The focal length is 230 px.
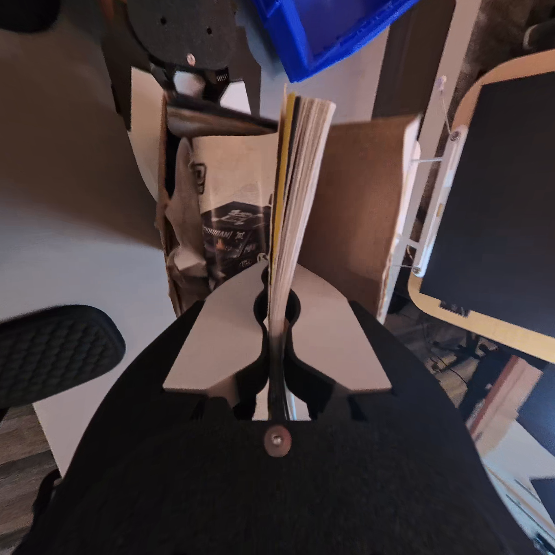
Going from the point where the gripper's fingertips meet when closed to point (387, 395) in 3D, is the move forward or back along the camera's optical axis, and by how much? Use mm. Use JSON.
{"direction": "back", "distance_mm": 82}

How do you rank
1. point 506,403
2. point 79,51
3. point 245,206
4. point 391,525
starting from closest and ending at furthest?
point 391,525, point 245,206, point 79,51, point 506,403

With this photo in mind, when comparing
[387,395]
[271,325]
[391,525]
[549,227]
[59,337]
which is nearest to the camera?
[391,525]

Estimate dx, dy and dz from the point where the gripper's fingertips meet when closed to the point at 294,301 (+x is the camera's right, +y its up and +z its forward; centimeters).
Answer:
(0.7, -1.8, -4.7)

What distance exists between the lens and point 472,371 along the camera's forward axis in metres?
3.103

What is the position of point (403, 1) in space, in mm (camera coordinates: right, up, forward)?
(132, 289, 243)

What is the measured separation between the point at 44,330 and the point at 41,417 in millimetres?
175

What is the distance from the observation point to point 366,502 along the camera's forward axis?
41 mm

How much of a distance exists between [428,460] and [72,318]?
419mm

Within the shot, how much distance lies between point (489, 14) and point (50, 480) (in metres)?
2.878

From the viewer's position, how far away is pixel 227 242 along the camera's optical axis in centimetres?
14.0

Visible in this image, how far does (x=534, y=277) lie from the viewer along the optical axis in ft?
0.964

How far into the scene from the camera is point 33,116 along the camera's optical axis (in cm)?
25.3

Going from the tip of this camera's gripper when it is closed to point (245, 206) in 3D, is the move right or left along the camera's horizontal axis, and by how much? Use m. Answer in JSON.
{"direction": "left", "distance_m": 0.019}

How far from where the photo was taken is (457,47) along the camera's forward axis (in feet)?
1.437

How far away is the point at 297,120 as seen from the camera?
2.63 inches

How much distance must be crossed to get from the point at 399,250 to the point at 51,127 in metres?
0.657

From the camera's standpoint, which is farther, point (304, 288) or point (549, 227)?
point (549, 227)

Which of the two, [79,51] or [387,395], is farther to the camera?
[79,51]

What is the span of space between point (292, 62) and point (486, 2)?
5.992 ft

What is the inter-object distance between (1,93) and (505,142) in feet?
1.845

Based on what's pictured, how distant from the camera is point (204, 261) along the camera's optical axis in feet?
0.495

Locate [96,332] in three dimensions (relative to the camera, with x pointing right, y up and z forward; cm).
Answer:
(-26.7, -8.1, 34.3)

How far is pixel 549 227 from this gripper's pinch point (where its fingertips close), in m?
0.349

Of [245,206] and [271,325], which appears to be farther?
[245,206]

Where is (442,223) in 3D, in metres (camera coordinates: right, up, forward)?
(0.250, 0.082, 0.352)

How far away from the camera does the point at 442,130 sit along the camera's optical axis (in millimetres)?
529
